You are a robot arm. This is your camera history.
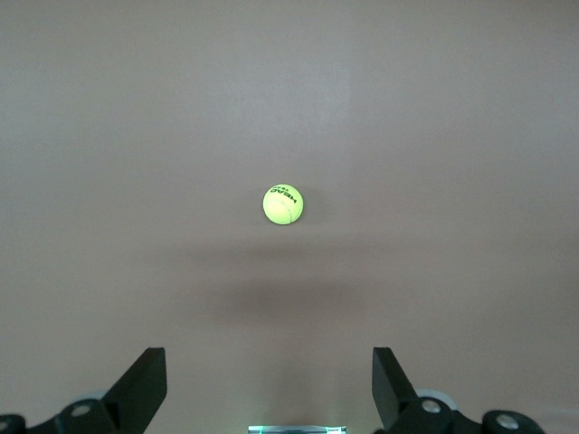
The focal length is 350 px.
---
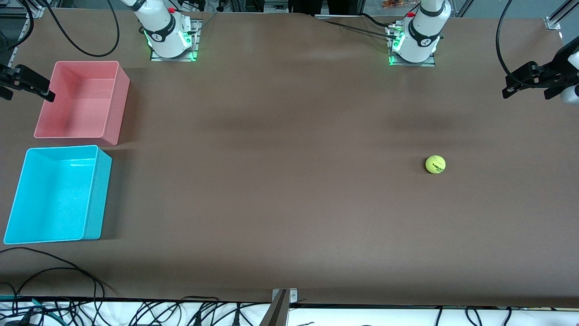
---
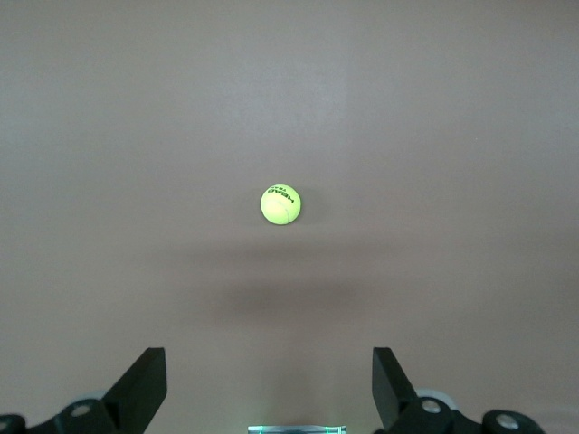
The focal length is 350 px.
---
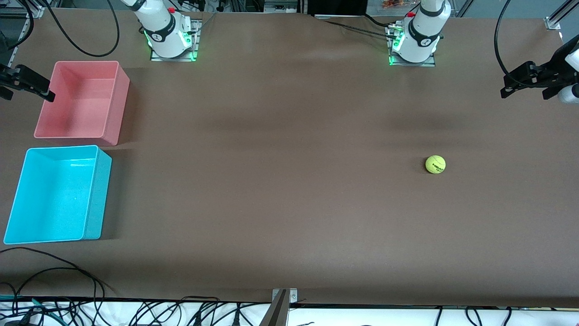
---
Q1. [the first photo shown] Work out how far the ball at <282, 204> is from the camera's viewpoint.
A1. 0.560 meters

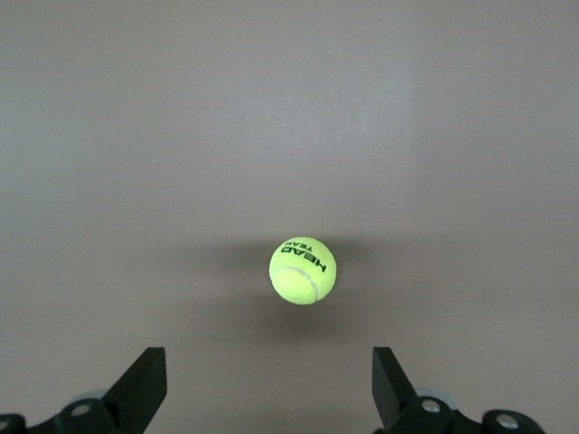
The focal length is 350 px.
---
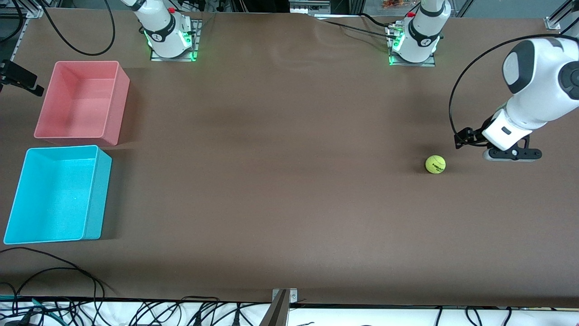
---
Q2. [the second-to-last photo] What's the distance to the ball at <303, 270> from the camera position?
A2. 0.323 meters

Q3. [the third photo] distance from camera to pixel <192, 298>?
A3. 0.646 meters

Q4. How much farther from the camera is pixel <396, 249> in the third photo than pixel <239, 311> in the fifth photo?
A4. 0.240 meters

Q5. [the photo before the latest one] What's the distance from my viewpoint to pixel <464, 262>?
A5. 0.371 meters

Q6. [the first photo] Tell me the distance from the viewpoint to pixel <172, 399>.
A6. 0.683 meters

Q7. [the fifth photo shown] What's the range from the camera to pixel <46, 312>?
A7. 0.396 meters

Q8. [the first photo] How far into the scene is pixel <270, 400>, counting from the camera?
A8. 0.682 meters

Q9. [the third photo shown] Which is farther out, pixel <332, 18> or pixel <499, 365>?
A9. pixel <499, 365>

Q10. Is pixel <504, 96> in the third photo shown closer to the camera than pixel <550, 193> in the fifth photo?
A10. no

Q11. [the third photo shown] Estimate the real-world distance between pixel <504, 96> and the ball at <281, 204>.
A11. 0.414 meters

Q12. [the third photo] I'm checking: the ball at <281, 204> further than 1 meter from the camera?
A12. no

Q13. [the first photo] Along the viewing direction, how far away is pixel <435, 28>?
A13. 0.562 meters

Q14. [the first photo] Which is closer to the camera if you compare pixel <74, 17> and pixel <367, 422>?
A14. pixel <74, 17>

